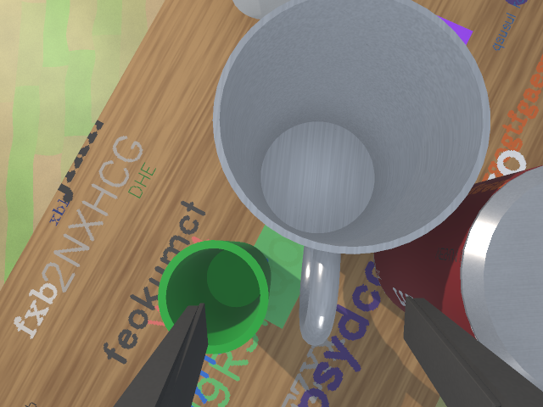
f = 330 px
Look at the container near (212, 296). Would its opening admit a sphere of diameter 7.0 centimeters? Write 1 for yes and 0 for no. 0
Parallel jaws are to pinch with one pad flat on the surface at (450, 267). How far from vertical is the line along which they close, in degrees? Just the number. 90
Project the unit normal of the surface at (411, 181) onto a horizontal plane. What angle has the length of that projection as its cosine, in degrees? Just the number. 2
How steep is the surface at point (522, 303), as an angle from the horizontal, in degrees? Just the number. 0
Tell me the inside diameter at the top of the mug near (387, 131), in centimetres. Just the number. 8.0
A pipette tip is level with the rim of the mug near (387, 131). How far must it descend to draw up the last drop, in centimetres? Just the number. 10.8
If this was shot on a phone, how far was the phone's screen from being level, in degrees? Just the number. 6
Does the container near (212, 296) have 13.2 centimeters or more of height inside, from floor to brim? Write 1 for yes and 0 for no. 0
